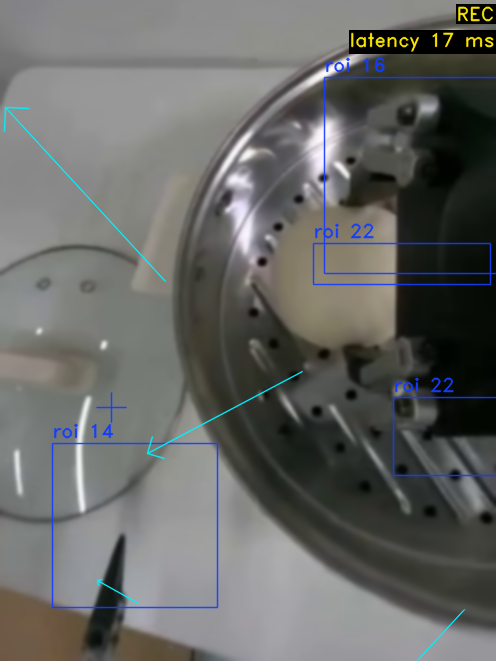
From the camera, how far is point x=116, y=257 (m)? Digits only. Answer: 0.470
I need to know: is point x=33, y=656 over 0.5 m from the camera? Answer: Yes
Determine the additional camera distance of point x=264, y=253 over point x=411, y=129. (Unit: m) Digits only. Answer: 0.127
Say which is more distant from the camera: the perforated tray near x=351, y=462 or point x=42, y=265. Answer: point x=42, y=265
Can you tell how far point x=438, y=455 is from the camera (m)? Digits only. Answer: 0.256
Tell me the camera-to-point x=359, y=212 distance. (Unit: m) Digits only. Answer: 0.228
